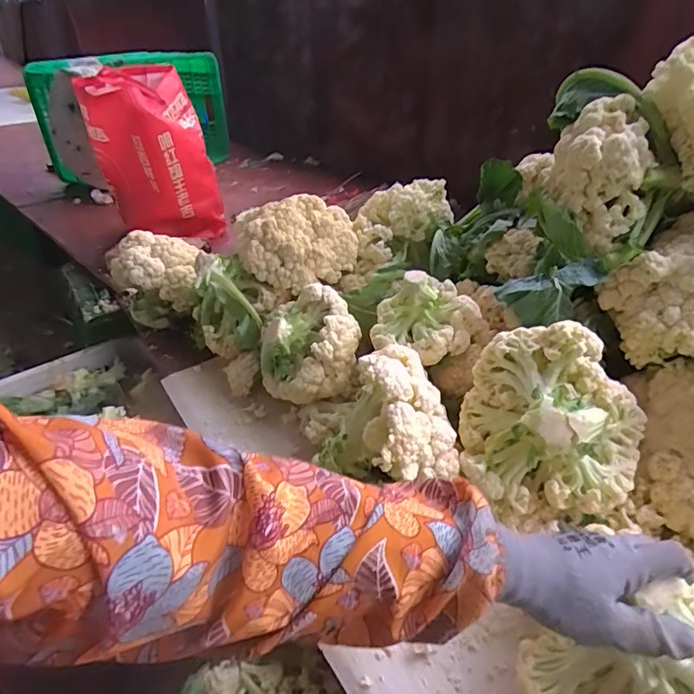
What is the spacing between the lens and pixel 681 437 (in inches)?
21.37

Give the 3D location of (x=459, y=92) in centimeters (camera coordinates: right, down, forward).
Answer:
(32.8, -74.0, 144.8)

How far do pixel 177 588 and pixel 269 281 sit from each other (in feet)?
1.886

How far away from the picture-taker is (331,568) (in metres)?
0.311

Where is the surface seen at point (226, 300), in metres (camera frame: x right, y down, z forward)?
(-0.192, -0.074, 0.794)

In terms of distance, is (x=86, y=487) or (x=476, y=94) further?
(x=476, y=94)

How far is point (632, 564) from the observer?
0.357 metres

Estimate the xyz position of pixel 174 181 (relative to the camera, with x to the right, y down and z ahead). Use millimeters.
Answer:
(-389, -375, 1127)

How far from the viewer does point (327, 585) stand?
0.308 metres

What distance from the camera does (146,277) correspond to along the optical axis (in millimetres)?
844

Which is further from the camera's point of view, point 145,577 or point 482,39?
point 482,39

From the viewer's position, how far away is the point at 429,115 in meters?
1.529

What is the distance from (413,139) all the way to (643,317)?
1.226 metres

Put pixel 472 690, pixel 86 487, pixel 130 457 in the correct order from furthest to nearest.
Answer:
pixel 472 690 → pixel 130 457 → pixel 86 487

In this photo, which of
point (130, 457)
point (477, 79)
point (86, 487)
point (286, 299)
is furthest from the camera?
point (477, 79)

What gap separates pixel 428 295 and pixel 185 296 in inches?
17.68

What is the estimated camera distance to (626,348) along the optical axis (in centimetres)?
59.6

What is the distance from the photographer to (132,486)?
0.252 meters

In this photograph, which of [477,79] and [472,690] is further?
[477,79]

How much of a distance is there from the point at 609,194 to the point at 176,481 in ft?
1.952

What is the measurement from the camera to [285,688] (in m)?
0.524

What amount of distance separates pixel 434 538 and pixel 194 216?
110.4 centimetres

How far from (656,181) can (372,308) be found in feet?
1.294
